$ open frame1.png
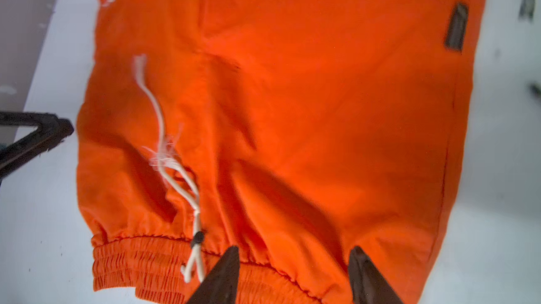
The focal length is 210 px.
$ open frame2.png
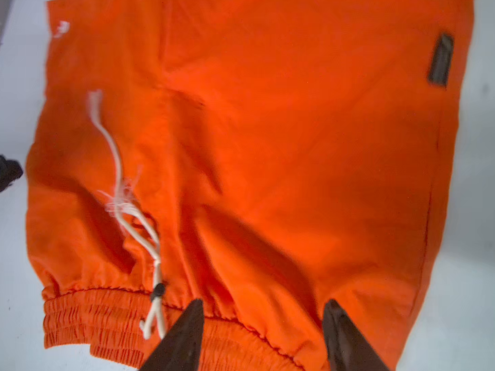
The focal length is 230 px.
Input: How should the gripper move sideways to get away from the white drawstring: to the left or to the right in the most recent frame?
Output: right
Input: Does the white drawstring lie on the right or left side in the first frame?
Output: left
